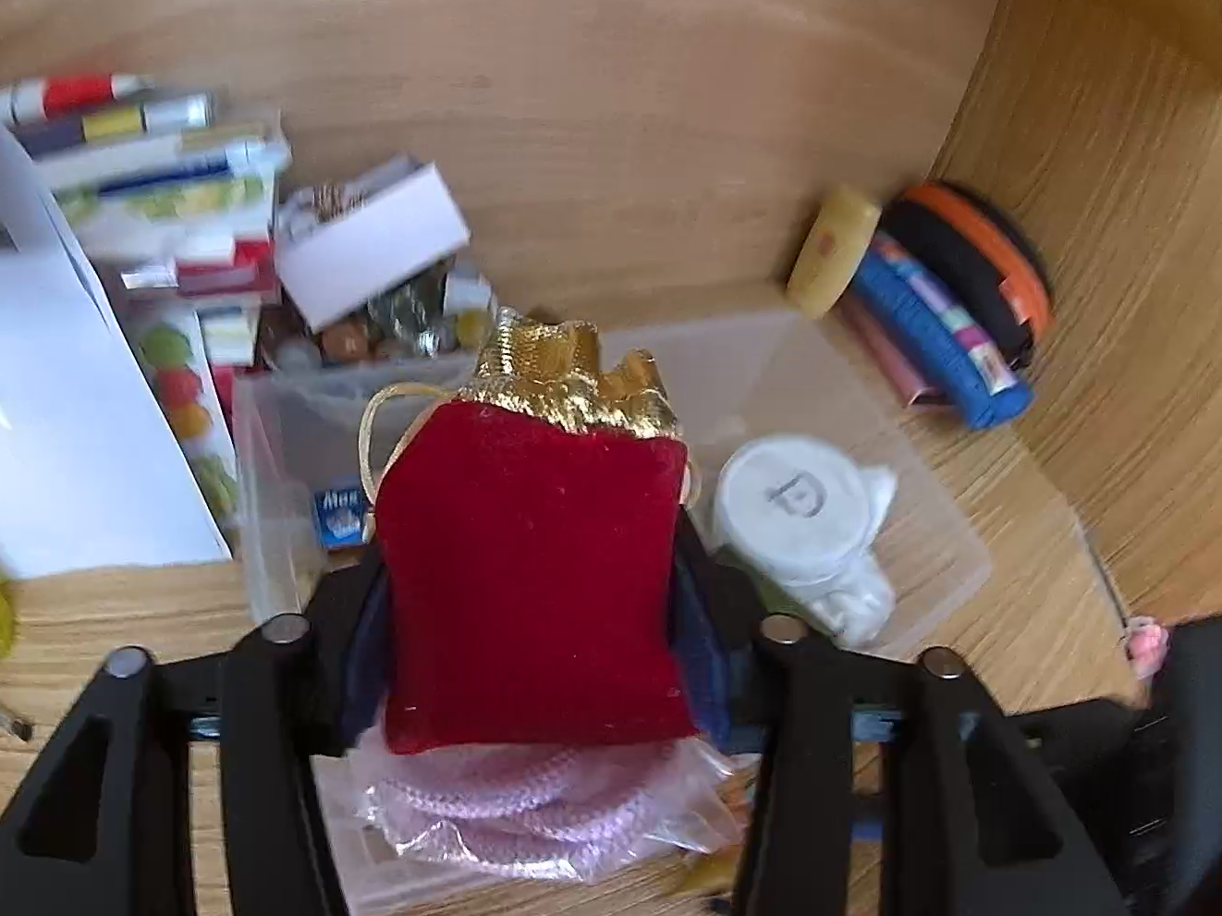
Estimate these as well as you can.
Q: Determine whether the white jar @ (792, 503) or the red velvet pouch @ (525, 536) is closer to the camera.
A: The red velvet pouch.
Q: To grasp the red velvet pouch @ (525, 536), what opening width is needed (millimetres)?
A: 51mm.
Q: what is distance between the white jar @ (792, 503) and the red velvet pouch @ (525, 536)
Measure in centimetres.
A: 14.0cm.
